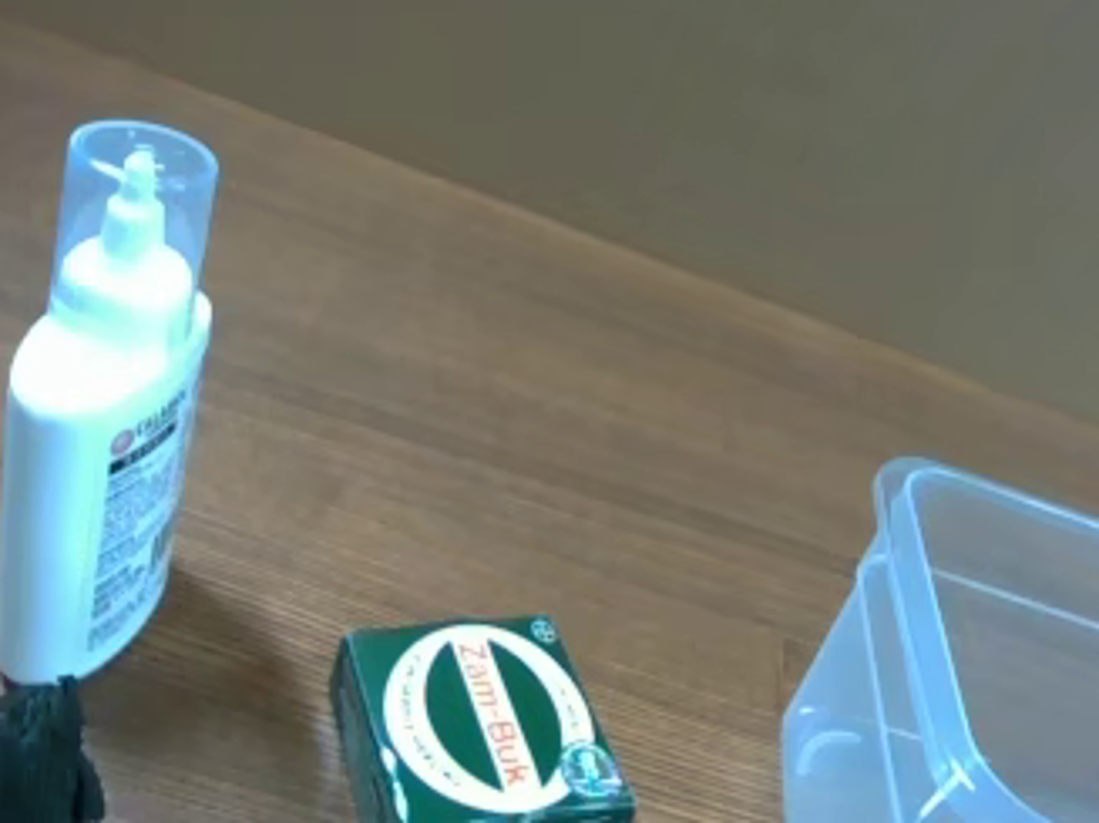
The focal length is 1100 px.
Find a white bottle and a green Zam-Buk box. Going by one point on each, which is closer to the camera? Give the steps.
White bottle: pixel (112, 354), depth ≈ 23.0 cm
Green Zam-Buk box: pixel (492, 794), depth ≈ 25.9 cm
Depths: 23.0 < 25.9
Closer to the camera: white bottle
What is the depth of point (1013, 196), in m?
0.592
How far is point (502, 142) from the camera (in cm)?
60.9
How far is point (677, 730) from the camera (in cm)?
33.2
